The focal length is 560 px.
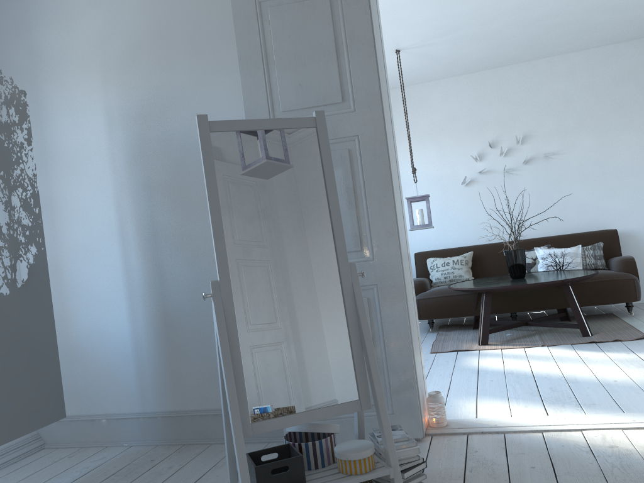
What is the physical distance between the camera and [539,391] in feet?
10.6

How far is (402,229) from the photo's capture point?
2.86 m

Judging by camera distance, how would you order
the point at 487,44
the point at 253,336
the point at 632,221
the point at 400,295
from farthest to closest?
the point at 632,221 > the point at 487,44 > the point at 400,295 > the point at 253,336

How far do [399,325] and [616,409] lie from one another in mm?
1189

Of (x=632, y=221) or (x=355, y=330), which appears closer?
(x=355, y=330)

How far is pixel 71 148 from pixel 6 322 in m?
1.13

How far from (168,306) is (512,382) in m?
2.15

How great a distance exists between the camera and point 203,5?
2.99 meters

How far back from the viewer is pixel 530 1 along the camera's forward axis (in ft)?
15.2

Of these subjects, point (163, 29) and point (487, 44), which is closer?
point (163, 29)

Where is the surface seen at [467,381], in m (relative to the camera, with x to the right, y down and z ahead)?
(0.96, 0.85, 3.66)

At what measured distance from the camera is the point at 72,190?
3.26 metres

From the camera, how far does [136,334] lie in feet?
10.4

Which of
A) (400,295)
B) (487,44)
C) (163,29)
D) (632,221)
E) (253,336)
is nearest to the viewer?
(253,336)

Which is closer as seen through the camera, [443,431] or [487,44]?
[443,431]

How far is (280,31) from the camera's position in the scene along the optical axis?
2.71 metres

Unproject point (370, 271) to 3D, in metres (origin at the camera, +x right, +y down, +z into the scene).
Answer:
(0.23, 0.09, 2.66)

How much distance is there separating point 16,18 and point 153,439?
262cm

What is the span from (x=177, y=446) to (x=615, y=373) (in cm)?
263

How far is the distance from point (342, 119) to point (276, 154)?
71 centimetres

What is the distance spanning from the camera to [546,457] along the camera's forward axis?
2290mm

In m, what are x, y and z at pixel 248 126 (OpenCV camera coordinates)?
(-0.27, -0.46, 2.05)

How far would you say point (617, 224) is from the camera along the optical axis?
6.05 metres
